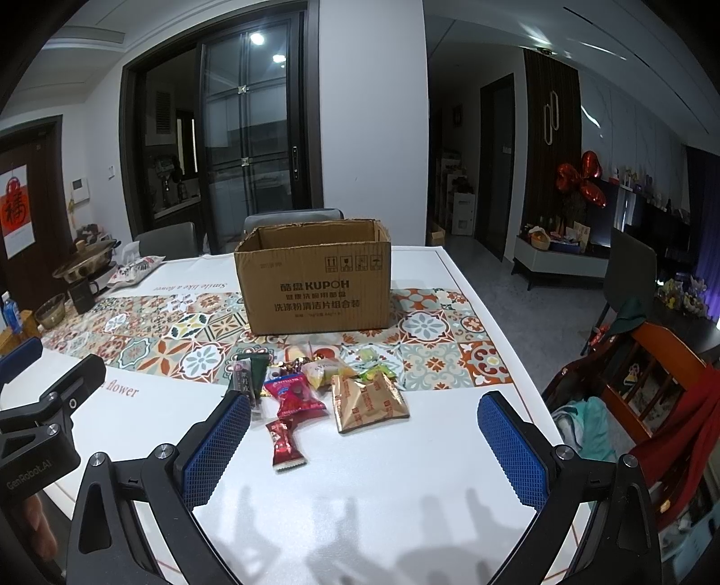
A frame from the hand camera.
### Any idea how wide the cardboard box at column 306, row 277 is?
22.5 cm

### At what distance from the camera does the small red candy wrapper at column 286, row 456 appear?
24.6 cm

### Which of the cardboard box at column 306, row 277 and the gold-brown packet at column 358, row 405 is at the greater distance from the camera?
The cardboard box

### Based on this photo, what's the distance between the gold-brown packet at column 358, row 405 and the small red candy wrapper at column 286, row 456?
9.5 cm

